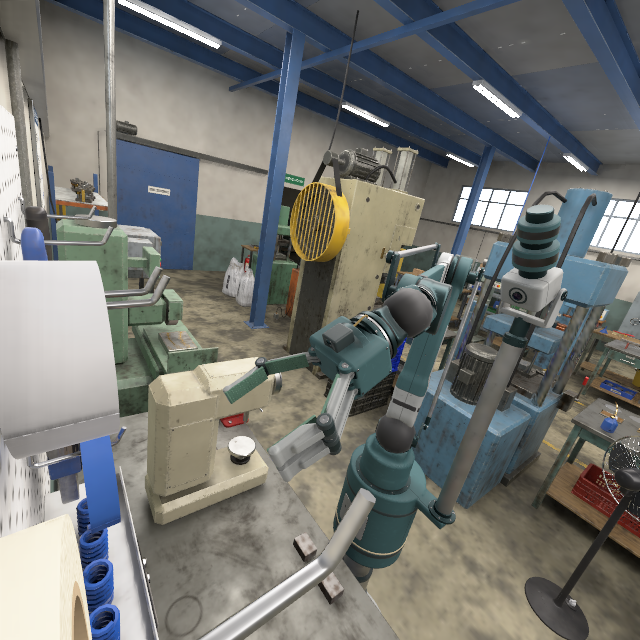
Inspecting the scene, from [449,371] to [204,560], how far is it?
2400 millimetres

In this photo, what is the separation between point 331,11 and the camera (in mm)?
3788

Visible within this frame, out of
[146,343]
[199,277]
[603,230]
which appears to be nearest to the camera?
[146,343]

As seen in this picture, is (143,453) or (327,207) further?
(327,207)

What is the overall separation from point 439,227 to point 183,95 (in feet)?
26.541

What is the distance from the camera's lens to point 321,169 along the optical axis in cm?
350.2

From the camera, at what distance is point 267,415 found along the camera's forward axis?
10.168 feet

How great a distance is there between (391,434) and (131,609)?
2.824 feet

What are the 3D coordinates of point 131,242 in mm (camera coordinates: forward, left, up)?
(2697, 1558, 641)

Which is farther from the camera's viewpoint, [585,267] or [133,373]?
[585,267]

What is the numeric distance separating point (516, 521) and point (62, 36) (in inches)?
330.34

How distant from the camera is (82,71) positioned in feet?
17.268

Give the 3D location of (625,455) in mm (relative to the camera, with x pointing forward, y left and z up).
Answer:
(1710, -1601, -710)

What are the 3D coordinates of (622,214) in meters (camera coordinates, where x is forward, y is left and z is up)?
(7.379, -6.840, 2.386)

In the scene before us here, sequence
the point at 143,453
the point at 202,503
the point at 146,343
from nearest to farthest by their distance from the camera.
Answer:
1. the point at 202,503
2. the point at 143,453
3. the point at 146,343

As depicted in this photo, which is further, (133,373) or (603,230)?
(603,230)

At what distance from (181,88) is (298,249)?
4803 mm

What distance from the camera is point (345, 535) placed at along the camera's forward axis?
7.8cm

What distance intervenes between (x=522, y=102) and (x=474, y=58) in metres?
1.468

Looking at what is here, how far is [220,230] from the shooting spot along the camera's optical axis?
7.540 meters

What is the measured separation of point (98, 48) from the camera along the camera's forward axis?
5.273 metres

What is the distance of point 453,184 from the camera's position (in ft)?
33.889

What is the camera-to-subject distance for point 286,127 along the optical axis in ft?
13.729
